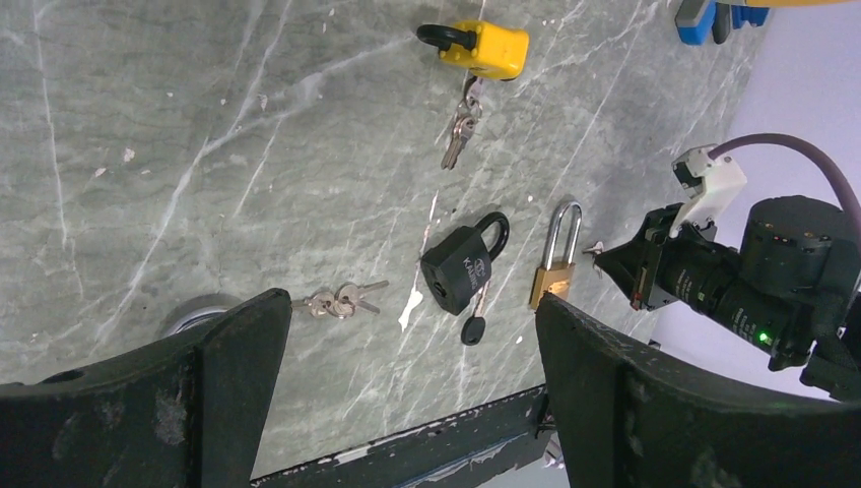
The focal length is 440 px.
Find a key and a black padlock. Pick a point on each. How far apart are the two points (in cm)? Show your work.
Key: at (464, 124), depth ≈ 31.7 cm
Black padlock: at (456, 263), depth ≈ 32.7 cm
Gap in the image plane ≈ 10.1 cm
Depth gap = 32.7 - 31.7 = 1.0 cm
Total distance = sqrt(gap in the image plane^2 + depth gap^2) = sqrt(10.1^2 + 1.0^2) = 10.1 cm
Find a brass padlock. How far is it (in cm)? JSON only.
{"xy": [554, 271], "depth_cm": 45.0}
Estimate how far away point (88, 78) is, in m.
0.179
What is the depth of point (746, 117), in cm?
73.0
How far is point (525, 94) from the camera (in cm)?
35.4
